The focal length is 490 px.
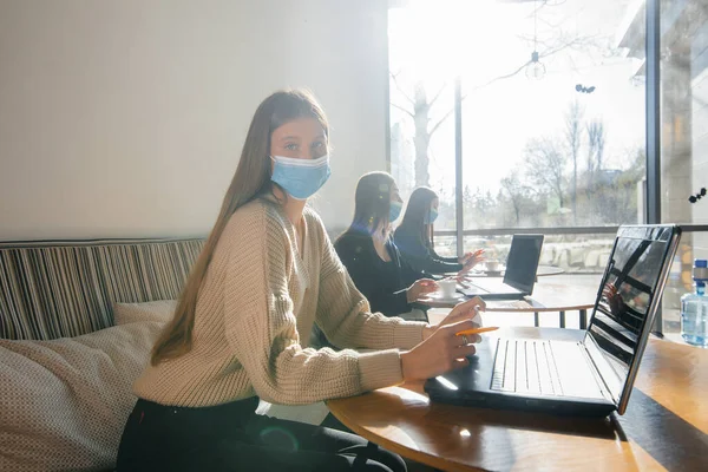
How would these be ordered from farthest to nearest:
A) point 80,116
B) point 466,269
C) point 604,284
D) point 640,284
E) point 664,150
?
point 664,150
point 466,269
point 80,116
point 604,284
point 640,284

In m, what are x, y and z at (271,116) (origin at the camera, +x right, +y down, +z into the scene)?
(-0.17, -0.25, 1.03)

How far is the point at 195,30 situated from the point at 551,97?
2.93m

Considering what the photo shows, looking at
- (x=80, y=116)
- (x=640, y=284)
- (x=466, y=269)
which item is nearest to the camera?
(x=640, y=284)

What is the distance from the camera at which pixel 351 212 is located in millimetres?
4023

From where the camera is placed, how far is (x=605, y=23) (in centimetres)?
387

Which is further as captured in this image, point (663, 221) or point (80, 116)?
point (663, 221)

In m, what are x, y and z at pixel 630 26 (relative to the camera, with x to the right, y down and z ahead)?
(2.16, -1.63, 3.79)

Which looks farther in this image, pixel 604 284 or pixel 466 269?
pixel 466 269

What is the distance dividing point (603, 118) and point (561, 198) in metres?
0.70

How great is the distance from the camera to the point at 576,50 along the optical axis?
12.9 ft

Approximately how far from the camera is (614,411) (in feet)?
2.17

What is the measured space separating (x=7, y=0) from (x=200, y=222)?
104cm

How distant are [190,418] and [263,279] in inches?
11.8

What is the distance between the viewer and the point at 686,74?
11.5 feet

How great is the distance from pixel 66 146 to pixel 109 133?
18cm

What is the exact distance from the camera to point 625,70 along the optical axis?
3783 millimetres

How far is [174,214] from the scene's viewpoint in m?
2.02

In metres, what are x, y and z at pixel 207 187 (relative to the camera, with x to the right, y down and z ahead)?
(-0.67, -0.22, 2.22)

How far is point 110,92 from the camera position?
170 centimetres

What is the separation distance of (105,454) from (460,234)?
11.2ft

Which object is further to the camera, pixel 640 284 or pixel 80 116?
pixel 80 116

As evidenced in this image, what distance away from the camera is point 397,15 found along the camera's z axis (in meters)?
4.23
